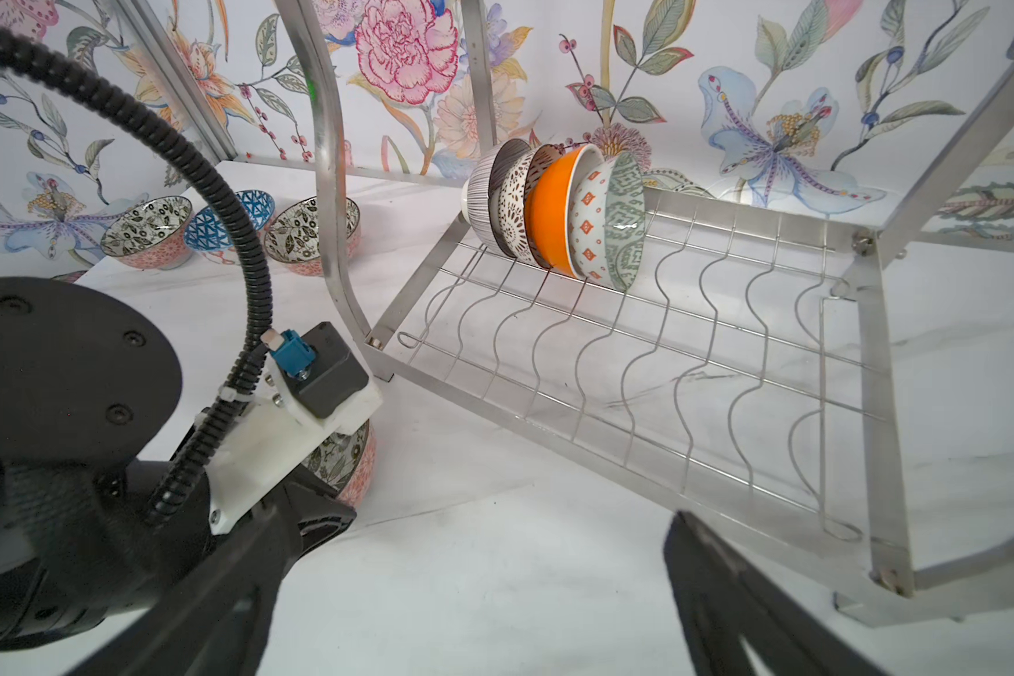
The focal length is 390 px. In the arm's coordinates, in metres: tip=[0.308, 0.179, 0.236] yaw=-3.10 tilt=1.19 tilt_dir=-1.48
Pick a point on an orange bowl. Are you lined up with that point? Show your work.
Orange bowl: pixel (550, 200)
Going straight down, the gripper lands at: (512, 622)
Error right in the image ≈ 0.059 m
Error up in the image ≈ 0.266 m
Image right, in the arm's axes = (cos(yaw), sin(yaw)) = (cos(-3.10), sin(-3.10)) = (-0.999, -0.042)
Image up, in the arm's axes = (-sin(yaw), cos(yaw)) = (0.042, -0.999)
Move = error right × image right + error up × image up = 0.059 × (-0.999, -0.042) + 0.266 × (0.042, -0.999) = (-0.048, -0.268) m
Goal = tip + move = (0.308, 0.179) + (-0.048, -0.268) = (0.260, -0.089) m
Length of the move = √((-0.048)² + (-0.268)²) = 0.272 m
Lined up (within 0.02 m)? 0.272 ≥ 0.02, so no
